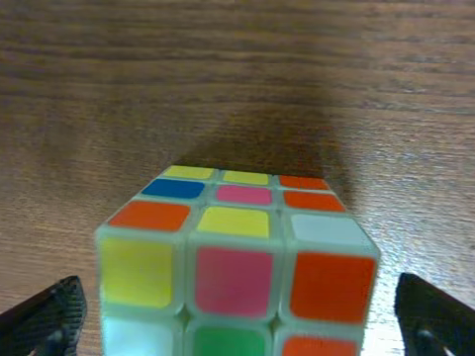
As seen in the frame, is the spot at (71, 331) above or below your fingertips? below
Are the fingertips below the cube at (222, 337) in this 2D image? no
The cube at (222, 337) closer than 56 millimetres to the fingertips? yes
